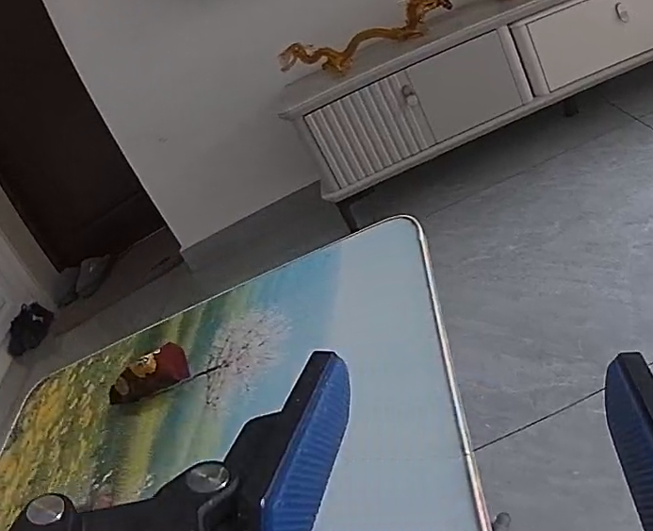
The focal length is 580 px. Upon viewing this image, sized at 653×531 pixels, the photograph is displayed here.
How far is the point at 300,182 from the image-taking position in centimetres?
189.3

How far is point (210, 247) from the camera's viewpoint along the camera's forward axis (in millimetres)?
2021

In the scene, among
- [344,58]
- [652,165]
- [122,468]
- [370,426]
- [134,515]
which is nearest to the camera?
[134,515]

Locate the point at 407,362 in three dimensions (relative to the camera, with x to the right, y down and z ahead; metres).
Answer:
(0.056, 0.069, 0.408)

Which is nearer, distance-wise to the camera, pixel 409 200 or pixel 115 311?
pixel 409 200

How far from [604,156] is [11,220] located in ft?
8.537

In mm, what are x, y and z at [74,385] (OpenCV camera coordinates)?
(-322, 150, 671)

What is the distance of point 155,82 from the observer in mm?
1735

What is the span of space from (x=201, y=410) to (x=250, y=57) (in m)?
1.407

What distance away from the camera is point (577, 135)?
4.892ft

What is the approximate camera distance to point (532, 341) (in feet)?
3.261

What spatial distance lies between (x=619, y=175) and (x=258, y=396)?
1.124 meters

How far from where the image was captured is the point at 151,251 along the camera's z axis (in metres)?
2.499

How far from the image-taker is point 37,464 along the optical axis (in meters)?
0.569

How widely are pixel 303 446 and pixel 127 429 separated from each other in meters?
0.491

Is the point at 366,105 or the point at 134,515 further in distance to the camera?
the point at 366,105

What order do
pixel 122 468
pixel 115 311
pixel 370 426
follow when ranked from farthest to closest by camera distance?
pixel 115 311
pixel 122 468
pixel 370 426

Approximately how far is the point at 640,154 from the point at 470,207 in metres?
0.462

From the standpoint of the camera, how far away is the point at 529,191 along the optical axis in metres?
1.383

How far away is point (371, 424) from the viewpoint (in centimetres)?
37.6

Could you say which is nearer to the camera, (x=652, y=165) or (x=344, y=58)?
(x=652, y=165)

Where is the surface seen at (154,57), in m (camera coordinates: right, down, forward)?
(-0.571, -0.626, 1.693)

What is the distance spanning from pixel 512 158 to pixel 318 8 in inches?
28.51
